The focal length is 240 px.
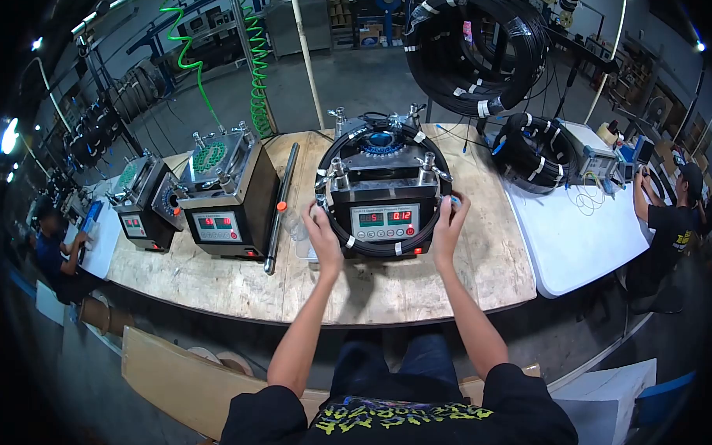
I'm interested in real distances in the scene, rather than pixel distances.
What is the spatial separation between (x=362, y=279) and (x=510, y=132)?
28.63 inches

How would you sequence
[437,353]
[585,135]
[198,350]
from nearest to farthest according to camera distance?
1. [437,353]
2. [585,135]
3. [198,350]

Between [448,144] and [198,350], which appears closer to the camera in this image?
[448,144]

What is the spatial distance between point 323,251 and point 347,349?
38.3 cm

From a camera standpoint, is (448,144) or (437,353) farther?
(448,144)

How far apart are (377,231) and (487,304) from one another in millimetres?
358

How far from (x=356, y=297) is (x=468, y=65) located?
77.6 cm

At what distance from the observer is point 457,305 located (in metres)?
0.426

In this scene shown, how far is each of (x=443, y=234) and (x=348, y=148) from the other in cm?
26.2

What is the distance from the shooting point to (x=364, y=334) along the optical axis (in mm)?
734

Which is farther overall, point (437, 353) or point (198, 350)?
point (198, 350)

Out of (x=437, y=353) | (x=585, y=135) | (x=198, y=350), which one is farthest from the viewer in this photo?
(x=198, y=350)

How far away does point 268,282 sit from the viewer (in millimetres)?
642

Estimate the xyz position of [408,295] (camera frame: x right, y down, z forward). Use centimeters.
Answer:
(13.3, 18.8, 58.6)

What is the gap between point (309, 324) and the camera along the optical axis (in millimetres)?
411

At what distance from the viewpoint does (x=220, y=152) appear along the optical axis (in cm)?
52.7

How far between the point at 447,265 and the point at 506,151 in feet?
1.913

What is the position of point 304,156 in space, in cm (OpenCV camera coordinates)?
(-19.7, -24.6, 87.0)

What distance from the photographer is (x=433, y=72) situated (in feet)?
1.630

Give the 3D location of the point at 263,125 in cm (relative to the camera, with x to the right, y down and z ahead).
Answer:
(-39.9, -40.6, 91.3)

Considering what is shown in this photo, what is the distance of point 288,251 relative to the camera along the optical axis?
679 mm

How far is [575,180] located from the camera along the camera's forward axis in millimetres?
672

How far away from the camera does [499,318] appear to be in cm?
110.2
